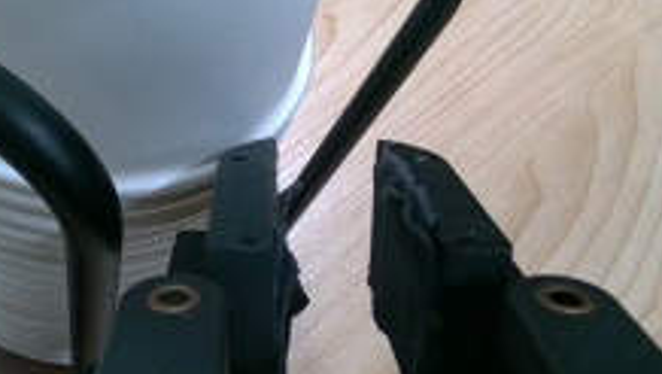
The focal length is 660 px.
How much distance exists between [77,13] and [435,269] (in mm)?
50

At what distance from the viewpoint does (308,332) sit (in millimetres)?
195

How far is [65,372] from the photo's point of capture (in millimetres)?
153

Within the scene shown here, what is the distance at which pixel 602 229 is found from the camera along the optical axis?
0.853 ft

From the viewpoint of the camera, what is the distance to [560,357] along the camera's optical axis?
6.3 centimetres

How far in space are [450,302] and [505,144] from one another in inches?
7.77

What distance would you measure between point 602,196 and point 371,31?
111 mm

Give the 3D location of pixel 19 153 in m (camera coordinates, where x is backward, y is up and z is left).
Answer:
(-0.057, 0.003, 0.028)

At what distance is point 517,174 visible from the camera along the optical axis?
0.852 ft

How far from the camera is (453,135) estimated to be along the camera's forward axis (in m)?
0.259

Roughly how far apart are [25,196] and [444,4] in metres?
0.074

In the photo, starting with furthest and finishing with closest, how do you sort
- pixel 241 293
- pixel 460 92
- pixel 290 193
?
pixel 460 92 → pixel 290 193 → pixel 241 293

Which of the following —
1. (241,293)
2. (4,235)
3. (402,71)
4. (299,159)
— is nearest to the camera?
(241,293)

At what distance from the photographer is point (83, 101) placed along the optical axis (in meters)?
0.081

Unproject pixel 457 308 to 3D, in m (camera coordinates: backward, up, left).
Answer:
(-0.078, -0.014, -0.014)

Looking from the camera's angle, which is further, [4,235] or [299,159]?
[299,159]

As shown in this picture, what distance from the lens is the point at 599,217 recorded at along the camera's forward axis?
26.2 cm

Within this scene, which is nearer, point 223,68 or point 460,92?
point 223,68

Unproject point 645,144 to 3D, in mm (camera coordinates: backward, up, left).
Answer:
(-295, 18, -133)

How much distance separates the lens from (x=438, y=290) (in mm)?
77

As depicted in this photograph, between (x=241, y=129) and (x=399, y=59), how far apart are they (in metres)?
0.045

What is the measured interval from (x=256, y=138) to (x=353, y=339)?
0.120 metres

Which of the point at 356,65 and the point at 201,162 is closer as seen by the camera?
the point at 201,162
